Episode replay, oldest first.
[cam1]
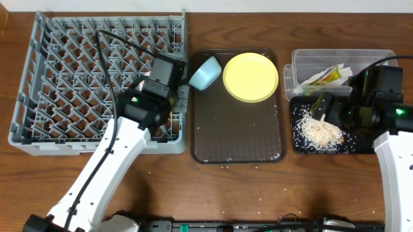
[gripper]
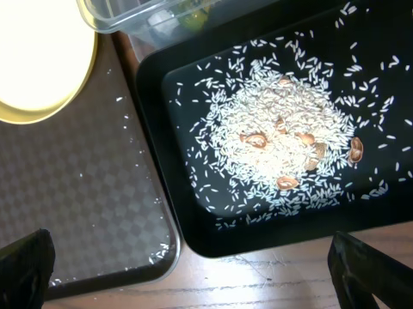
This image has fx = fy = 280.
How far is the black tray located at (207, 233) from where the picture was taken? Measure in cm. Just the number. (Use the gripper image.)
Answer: 27.8
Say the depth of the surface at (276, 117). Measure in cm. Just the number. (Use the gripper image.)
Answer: 25.6
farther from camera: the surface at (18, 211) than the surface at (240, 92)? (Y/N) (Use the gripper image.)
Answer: Y
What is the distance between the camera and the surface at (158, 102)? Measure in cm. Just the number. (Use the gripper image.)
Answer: 27.2
